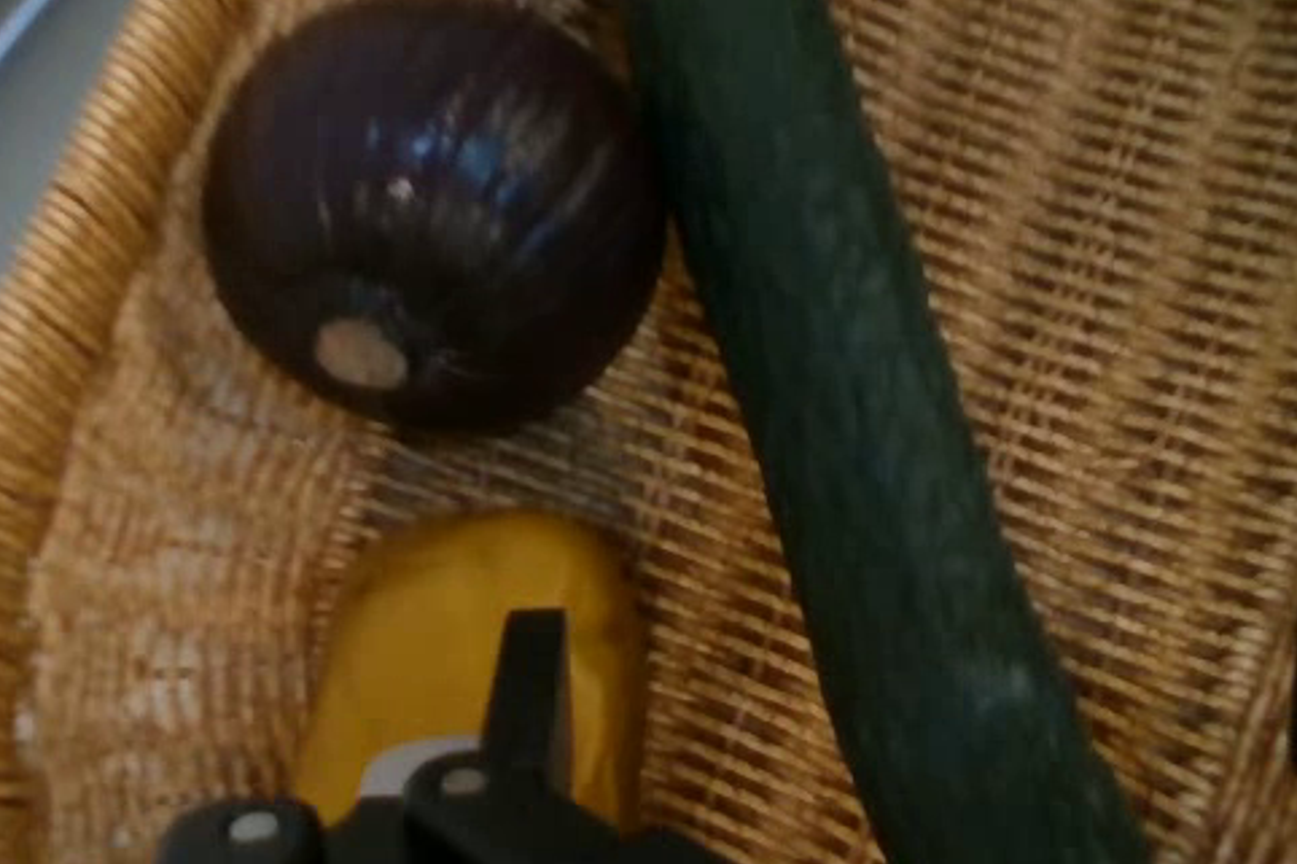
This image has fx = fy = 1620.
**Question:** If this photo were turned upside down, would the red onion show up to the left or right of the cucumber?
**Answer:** right

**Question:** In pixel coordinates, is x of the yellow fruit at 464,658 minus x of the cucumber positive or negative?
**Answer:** negative

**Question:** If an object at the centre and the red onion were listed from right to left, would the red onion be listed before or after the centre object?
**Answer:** after

